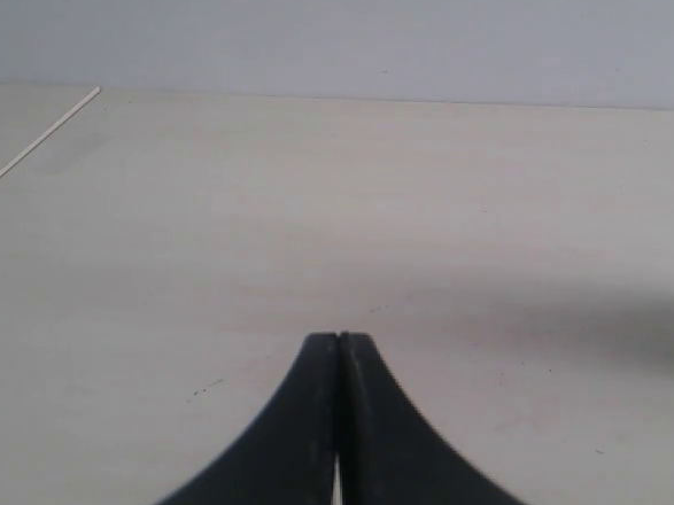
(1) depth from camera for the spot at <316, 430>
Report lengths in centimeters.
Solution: 8.1 cm.
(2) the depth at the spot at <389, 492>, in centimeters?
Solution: 6.6 cm.
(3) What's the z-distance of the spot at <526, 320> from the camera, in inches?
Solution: 14.8 in.
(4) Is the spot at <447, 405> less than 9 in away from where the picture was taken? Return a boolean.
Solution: False
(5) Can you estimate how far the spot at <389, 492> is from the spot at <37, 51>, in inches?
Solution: 29.8 in.
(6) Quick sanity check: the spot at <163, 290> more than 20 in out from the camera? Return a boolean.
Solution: False
